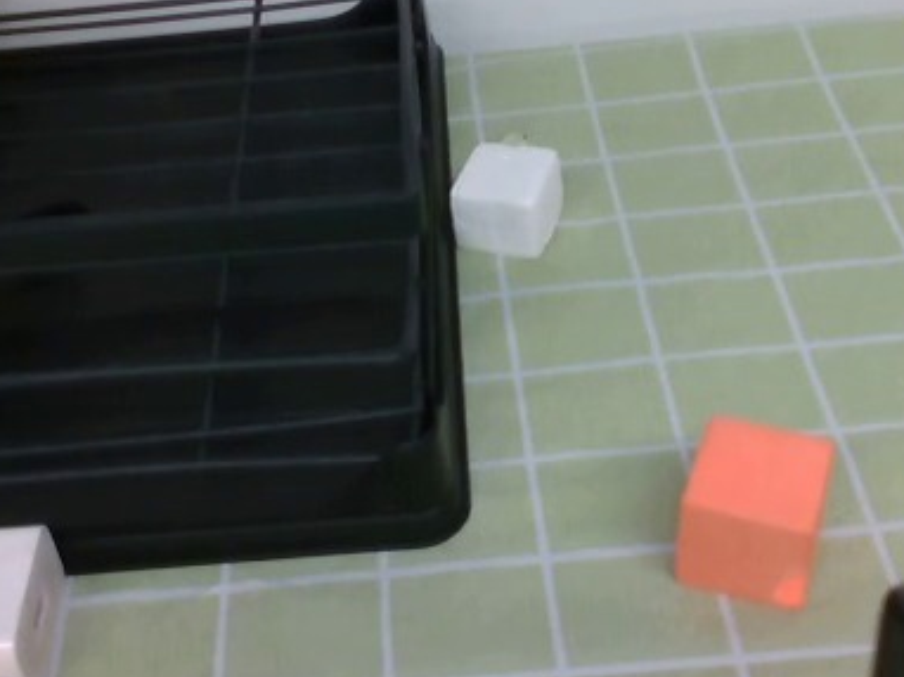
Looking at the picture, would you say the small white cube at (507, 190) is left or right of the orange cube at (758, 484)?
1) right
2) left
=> 2) left
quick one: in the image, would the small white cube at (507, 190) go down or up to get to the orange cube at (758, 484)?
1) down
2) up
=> 1) down
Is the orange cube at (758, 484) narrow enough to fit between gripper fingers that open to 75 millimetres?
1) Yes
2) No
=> 1) Yes
